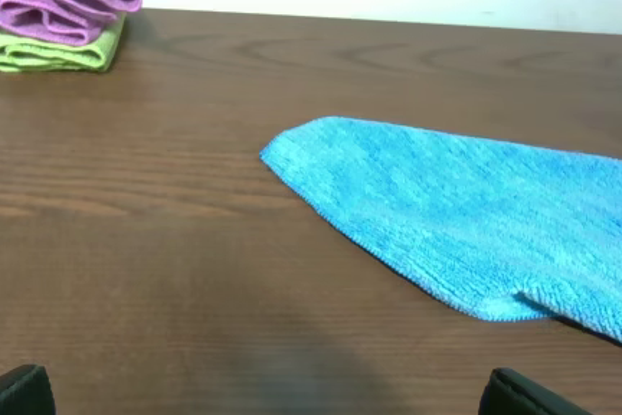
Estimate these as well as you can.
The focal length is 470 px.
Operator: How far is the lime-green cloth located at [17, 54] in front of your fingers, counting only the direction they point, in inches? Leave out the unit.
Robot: 14.6
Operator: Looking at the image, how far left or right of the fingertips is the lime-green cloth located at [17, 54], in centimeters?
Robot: left 22.0
